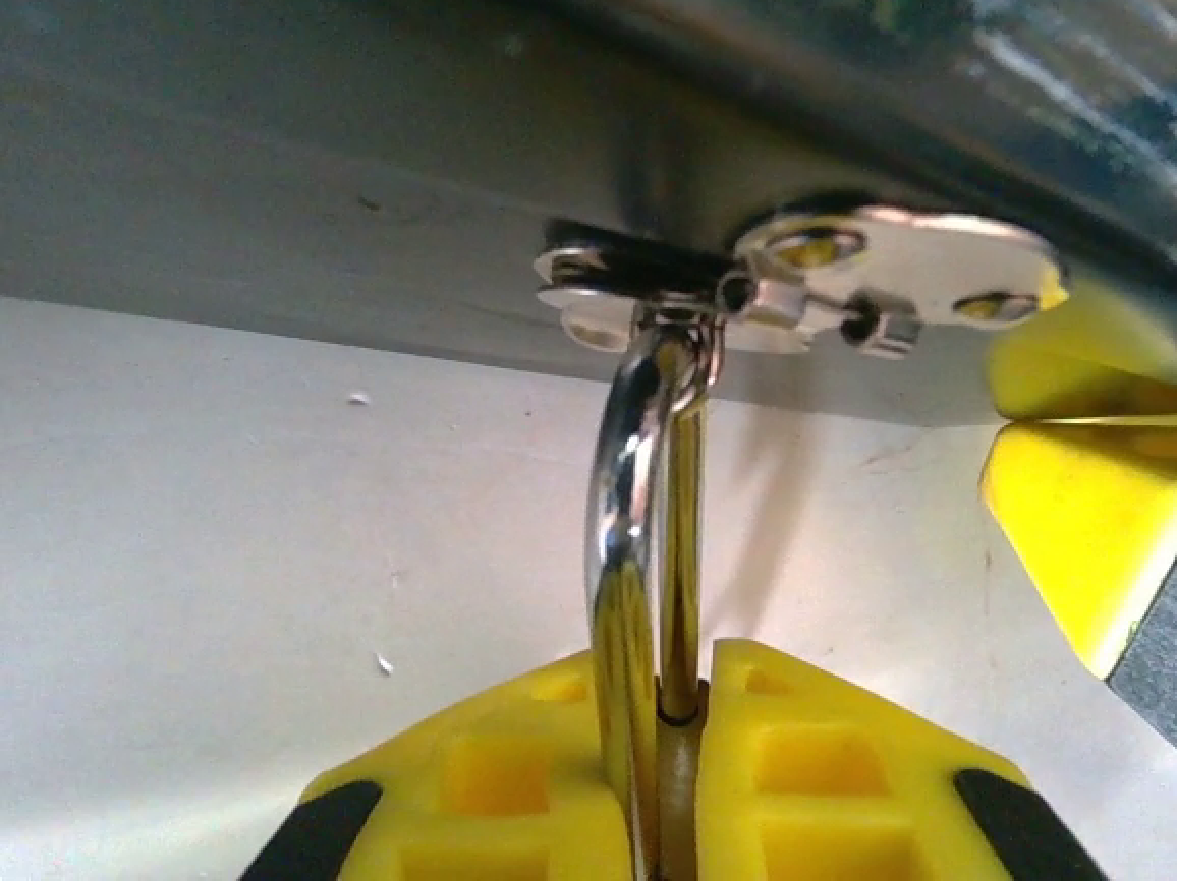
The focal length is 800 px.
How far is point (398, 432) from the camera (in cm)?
11.2
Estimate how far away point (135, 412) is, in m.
0.095
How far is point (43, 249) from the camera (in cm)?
6.8
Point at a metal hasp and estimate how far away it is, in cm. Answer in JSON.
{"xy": [666, 371], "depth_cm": 6.1}
